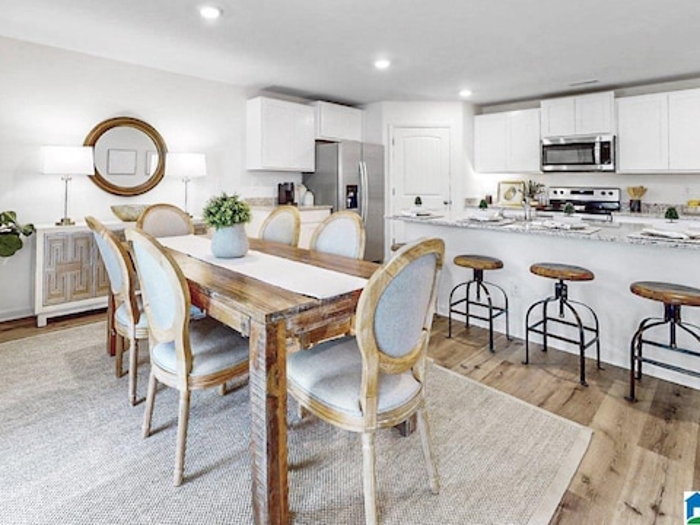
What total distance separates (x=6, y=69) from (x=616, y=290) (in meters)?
4.91

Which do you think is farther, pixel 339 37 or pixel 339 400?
pixel 339 37

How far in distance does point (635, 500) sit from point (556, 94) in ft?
17.3

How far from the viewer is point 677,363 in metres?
2.76

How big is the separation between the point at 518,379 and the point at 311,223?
3240mm

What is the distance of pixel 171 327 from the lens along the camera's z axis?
1615 mm

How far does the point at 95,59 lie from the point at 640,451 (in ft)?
15.9

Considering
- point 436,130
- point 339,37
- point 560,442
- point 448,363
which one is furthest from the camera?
point 436,130

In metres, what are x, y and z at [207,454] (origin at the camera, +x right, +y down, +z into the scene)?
(-0.62, 0.83, 1.80)

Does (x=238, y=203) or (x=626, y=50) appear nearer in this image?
(x=238, y=203)

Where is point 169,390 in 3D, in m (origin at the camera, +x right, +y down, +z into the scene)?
(-1.04, 0.73, 2.36)

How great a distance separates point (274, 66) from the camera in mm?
4200

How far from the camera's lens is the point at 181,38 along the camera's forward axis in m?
3.35

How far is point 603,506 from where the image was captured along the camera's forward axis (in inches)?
64.6

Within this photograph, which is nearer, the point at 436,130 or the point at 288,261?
the point at 288,261

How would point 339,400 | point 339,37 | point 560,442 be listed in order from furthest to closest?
point 339,37 > point 560,442 > point 339,400

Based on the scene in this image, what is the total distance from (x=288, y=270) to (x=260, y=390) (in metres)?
0.74

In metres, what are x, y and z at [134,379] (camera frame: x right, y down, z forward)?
(-1.13, 0.62, 2.15)

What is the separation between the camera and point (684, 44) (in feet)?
12.9

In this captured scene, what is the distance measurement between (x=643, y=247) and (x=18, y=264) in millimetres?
4779

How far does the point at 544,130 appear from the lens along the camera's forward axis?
5.72 m

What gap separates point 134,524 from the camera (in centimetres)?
140

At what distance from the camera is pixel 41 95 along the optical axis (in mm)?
3481
